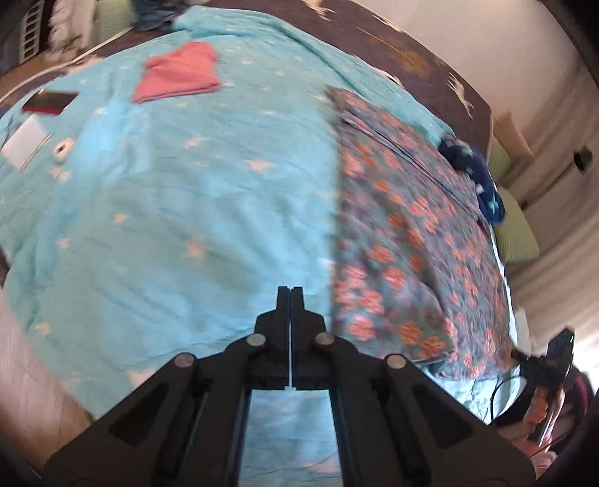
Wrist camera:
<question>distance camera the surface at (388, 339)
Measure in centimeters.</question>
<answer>14.3 cm</answer>
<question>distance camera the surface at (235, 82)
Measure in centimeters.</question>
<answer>39.4 cm</answer>
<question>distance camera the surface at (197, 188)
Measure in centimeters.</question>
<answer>18.6 cm</answer>
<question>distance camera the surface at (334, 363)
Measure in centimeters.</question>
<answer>6.7 cm</answer>
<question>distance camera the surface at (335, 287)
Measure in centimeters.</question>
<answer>15.5 cm</answer>
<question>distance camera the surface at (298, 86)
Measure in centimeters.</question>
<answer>39.3 cm</answer>
